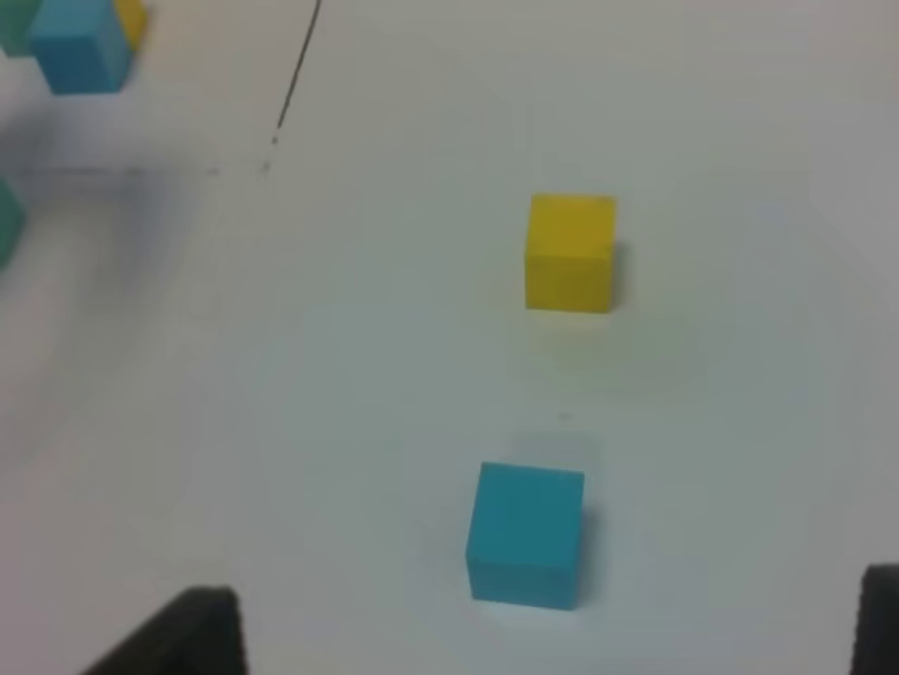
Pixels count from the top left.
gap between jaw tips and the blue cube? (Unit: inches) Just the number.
8.8
